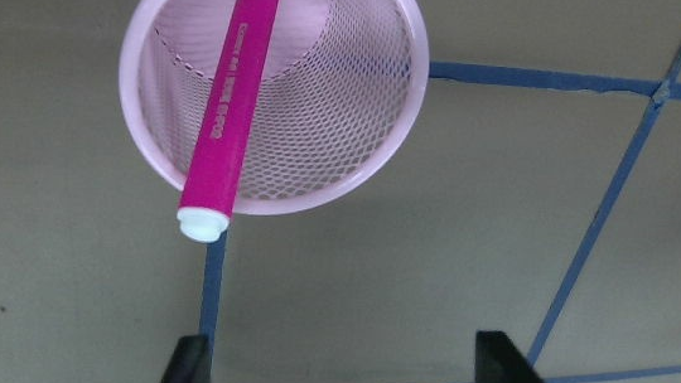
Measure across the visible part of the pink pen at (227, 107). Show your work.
Real size ≈ 1.4 cm
Edge pixels: (208, 102), (252, 114)
Size in pixels = √((252 − 208)² + (114 − 102)²) = 46 px
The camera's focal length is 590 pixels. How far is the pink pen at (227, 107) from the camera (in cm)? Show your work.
Depth = focal length × real size / size in pixels = 590 × 1.4 / 46 = 18.0 cm
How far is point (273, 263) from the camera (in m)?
0.33
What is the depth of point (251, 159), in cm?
21.2
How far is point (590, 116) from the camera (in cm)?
32.5
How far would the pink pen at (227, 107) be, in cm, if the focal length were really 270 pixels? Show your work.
Depth = focal length × real size / size in pixels = 270 × 1.4 / 46 = 8.2 cm
